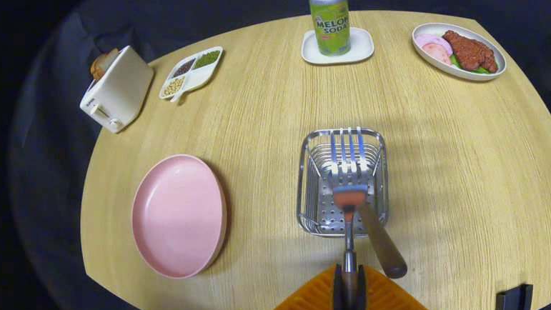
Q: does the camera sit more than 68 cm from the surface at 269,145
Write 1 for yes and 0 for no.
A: 0
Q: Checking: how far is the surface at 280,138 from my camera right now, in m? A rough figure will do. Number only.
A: 0.34
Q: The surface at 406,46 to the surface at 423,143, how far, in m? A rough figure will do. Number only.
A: 0.25
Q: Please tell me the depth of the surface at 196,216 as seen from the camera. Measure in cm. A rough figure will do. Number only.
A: 33
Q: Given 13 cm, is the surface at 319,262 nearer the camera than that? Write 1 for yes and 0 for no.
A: 0
